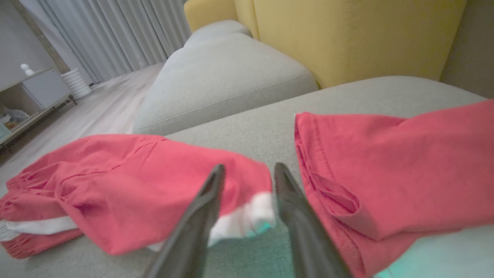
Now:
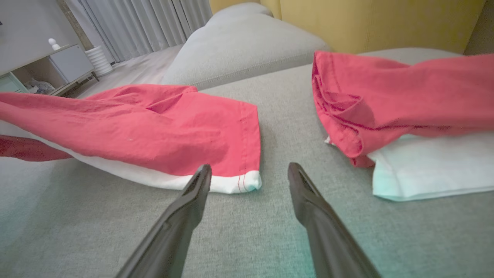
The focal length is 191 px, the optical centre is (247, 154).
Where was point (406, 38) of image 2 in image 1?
[386, 63]
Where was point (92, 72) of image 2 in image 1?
[70, 96]
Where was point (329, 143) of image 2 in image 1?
hidden
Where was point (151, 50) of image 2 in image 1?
[131, 69]
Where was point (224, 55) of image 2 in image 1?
[202, 85]
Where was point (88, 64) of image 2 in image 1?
[64, 88]
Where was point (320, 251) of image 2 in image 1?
on the gripper
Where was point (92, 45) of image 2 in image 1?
[68, 68]
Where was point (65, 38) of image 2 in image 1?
[39, 61]
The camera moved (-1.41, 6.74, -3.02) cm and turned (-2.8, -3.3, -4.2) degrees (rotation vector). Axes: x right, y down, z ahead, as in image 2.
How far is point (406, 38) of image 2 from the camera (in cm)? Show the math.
In image 1: (386, 63)
Lens distortion: too large to triangulate
Estimated depth ≈ 43.8 cm
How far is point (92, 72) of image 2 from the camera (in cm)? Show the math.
In image 1: (70, 96)
Lens distortion: too large to triangulate
Estimated depth ≈ 242.3 cm
